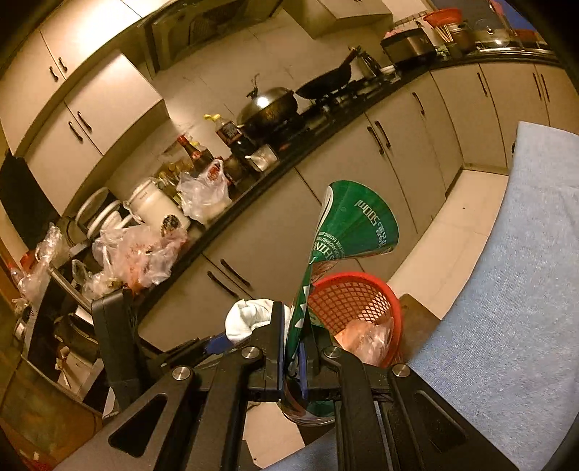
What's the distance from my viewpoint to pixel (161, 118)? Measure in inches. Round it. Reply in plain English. From where the picture was taken, pixel (161, 118) is about 31 in away.
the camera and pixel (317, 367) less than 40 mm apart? Nope
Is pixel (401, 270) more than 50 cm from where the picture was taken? Yep
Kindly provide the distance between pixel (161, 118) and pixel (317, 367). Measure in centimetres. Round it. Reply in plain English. The distance of pixel (161, 118) from pixel (317, 367) is about 112 cm.
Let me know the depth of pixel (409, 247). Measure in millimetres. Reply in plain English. From the lens, pixel (409, 247) is about 1035 mm away.
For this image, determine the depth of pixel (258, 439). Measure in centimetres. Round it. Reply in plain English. From the viewpoint of this photo, pixel (258, 439) is 81 cm away.
